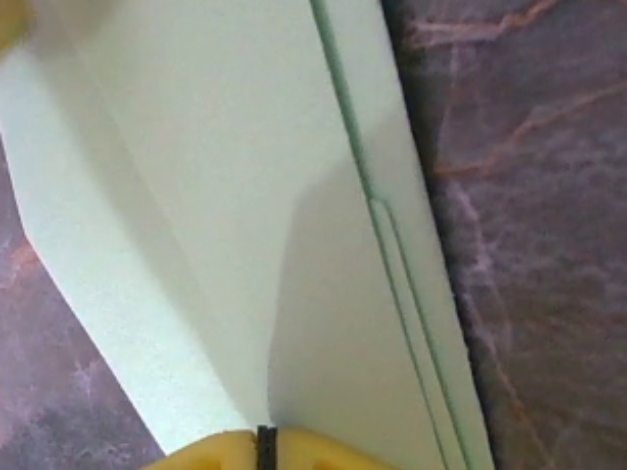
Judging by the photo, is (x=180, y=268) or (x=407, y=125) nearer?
(x=407, y=125)

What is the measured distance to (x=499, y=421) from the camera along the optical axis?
0.072m

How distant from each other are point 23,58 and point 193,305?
0.153ft

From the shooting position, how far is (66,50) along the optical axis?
0.105m

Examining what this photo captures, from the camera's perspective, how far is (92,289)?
123 millimetres

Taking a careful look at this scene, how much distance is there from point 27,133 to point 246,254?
53 millimetres

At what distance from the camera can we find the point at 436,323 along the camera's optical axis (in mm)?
73

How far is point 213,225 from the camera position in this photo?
0.305ft

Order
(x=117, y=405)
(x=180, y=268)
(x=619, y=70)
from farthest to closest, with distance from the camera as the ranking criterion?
(x=117, y=405)
(x=180, y=268)
(x=619, y=70)

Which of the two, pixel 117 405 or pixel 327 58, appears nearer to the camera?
pixel 327 58

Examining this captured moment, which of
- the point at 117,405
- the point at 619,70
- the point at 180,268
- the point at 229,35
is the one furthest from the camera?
the point at 117,405

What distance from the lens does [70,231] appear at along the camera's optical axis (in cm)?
12.3

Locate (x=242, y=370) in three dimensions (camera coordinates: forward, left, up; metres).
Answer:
(0.098, 0.009, -0.016)

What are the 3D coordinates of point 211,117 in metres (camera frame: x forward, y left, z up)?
(0.087, 0.011, 0.013)

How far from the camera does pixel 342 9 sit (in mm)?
70

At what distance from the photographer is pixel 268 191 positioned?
3.29 inches

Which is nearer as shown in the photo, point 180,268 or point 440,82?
point 440,82

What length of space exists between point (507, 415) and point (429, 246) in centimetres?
1.6

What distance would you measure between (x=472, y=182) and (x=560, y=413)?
0.020 meters

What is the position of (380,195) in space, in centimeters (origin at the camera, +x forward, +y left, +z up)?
(7.4, -0.6, 0.4)

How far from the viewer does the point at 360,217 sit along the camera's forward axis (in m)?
0.075

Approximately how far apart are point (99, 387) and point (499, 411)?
0.274 ft

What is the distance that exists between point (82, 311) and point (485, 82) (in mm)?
87
